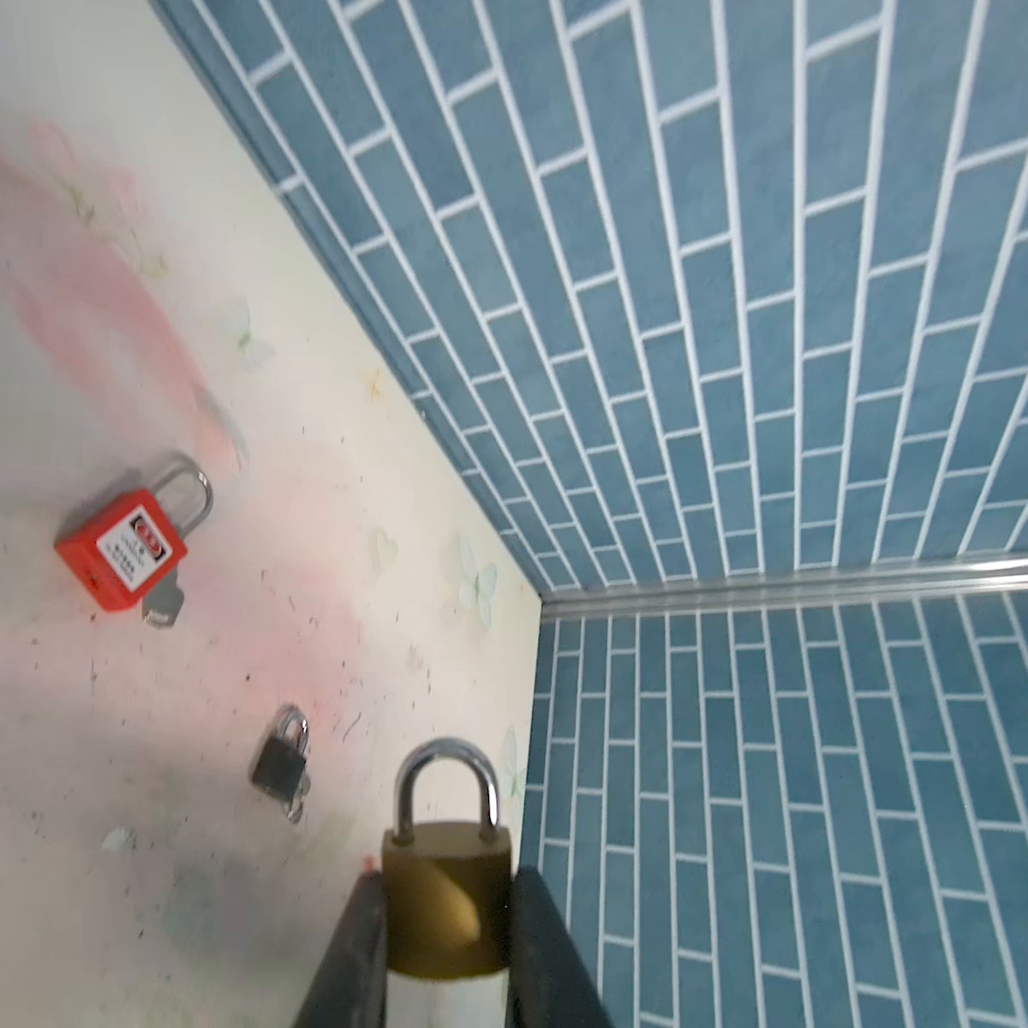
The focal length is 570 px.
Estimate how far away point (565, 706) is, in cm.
84.1
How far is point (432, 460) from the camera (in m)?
0.601
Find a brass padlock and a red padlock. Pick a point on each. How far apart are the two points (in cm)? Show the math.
Brass padlock: pixel (445, 862), depth ≈ 8.8 cm
Red padlock: pixel (126, 547), depth ≈ 27.7 cm
Gap across the image ≈ 16.0 cm
Depth gap = 27.7 − 8.8 = 18.9 cm
Distance = √(gap across the image² + depth gap²) = √(16.0² + 18.9²) = 24.8 cm
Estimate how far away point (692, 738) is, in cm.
74.3
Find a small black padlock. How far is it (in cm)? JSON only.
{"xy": [280, 779], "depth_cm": 36.3}
